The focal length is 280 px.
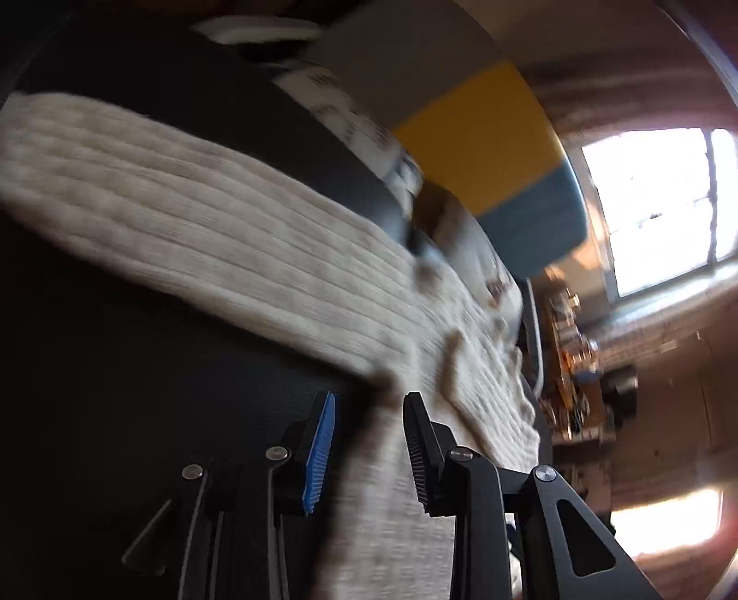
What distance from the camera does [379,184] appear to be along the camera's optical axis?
0.983 feet

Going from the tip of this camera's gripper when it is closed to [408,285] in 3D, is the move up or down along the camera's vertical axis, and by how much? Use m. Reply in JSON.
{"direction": "up", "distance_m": 0.067}

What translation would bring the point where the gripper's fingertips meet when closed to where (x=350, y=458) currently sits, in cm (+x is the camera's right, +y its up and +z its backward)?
(-1.0, -4.5, -2.6)

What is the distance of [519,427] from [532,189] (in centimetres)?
74.6

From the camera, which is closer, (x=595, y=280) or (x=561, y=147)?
(x=561, y=147)

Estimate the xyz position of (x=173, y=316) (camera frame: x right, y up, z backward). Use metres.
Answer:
(-0.093, 0.004, -0.114)

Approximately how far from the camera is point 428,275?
25.7 cm

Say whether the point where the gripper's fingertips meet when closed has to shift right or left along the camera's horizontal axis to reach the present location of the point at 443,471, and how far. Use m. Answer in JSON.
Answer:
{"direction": "right", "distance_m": 0.023}

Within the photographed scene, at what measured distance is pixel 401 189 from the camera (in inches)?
22.04

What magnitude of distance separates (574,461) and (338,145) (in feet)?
10.326

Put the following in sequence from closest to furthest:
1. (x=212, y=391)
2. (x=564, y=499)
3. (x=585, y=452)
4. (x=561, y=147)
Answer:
1. (x=564, y=499)
2. (x=212, y=391)
3. (x=561, y=147)
4. (x=585, y=452)

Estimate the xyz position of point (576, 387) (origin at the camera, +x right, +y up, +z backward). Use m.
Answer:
(1.505, -0.456, -1.609)

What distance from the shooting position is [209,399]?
0.113m

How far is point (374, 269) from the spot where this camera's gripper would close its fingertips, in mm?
108

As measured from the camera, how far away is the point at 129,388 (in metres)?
0.088

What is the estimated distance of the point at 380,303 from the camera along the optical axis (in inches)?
7.94

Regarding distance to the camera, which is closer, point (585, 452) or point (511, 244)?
point (511, 244)

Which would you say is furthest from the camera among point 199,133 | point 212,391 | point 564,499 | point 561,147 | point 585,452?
point 585,452

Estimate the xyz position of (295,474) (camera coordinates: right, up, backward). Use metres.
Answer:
(-0.021, -0.043, -0.071)

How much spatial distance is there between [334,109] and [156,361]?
1.794ft

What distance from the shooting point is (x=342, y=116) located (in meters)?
0.446

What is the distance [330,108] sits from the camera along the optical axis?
42.7 cm

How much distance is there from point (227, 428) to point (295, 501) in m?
0.068

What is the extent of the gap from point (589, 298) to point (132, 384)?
1.871m

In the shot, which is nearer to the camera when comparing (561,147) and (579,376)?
(561,147)

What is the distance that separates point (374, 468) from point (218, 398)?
98 millimetres

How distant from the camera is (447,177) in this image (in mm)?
743
